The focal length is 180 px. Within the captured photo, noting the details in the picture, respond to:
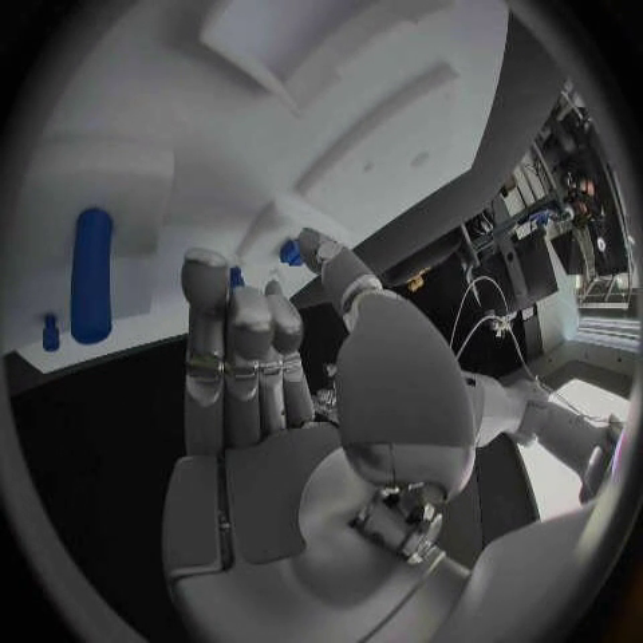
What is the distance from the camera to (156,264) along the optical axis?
88mm

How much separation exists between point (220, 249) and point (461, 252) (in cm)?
201.5

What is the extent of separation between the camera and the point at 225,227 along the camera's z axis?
10.3 centimetres

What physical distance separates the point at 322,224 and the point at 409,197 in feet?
0.341

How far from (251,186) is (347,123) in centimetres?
5.9

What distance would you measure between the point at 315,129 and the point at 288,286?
0.661 ft

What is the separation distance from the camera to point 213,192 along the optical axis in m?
0.076

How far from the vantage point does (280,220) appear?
0.113m

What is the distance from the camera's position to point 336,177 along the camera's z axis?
0.321 ft

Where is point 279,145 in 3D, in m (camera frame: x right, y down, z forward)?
(-0.018, -0.069, 0.072)

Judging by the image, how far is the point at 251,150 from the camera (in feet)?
0.220

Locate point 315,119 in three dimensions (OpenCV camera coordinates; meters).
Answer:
(0.000, -0.077, 0.066)

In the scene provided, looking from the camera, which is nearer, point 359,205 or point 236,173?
point 236,173

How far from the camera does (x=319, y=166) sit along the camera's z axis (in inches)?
3.60

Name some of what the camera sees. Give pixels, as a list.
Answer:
- blue cylinder (91, 275)

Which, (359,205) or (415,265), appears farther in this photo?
(415,265)

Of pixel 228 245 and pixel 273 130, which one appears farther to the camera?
pixel 228 245

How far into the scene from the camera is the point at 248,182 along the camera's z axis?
83 mm
